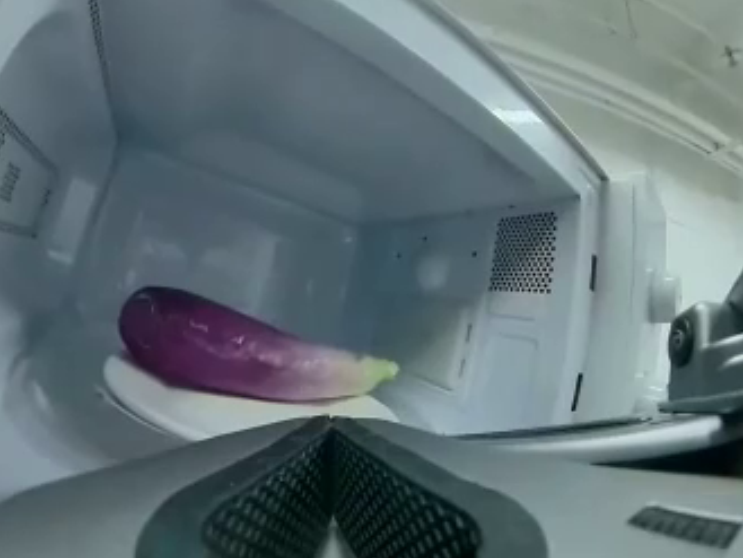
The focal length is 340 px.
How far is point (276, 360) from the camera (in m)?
0.167
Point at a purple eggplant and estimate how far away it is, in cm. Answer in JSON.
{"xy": [181, 335], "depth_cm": 15.0}
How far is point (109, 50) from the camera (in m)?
0.144
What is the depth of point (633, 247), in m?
0.187
